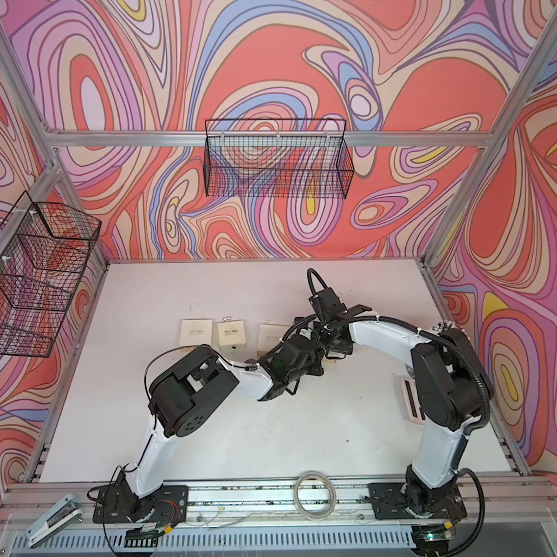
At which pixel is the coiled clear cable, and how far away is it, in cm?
(333, 493), 74.1 cm
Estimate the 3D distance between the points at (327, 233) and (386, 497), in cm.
79.3
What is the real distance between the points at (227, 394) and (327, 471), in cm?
41.0
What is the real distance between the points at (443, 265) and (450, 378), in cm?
80.1
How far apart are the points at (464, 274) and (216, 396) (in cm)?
93.2
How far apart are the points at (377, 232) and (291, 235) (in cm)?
29.6
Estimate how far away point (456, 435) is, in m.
0.539
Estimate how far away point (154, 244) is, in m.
1.204
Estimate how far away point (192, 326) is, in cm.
100.6
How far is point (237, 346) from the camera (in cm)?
98.3
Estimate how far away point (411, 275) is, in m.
1.198
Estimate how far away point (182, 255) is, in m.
1.240
